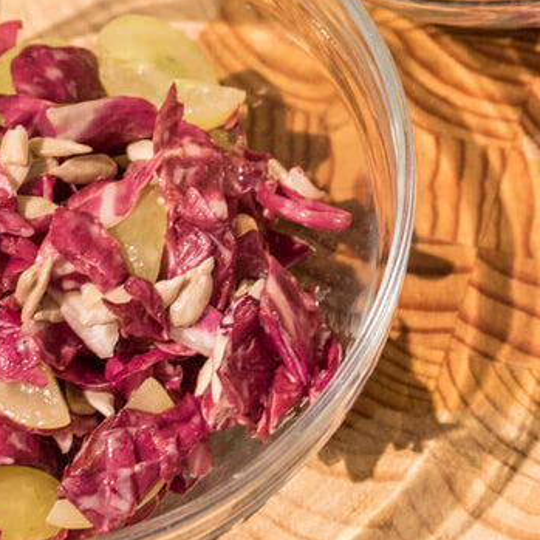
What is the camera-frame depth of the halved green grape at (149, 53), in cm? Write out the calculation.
Edge pixels: (95, 43), (214, 73)
Real size across the line of sight ≈ 2.2 cm
Size in pixels = √((214 − 95)² + (73 − 43)²) = 123 px
Focal length ≈ 2680 px
Distance from the camera = focal length × real size ÷ size in pixels = 2680 × 2.2 ÷ 123 = 47.9 cm
